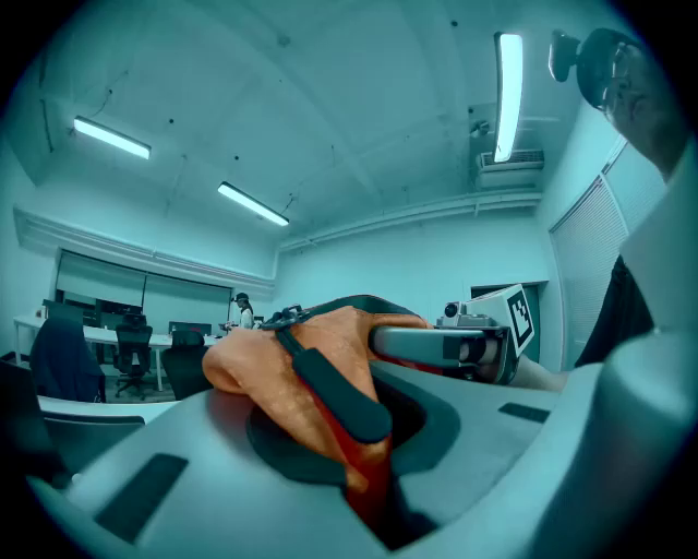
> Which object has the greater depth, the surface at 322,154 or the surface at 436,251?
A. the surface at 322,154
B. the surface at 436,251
B
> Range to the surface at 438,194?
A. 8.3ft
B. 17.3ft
A
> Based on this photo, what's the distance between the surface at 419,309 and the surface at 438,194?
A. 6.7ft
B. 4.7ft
A
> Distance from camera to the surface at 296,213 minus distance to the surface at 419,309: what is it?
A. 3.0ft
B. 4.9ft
A
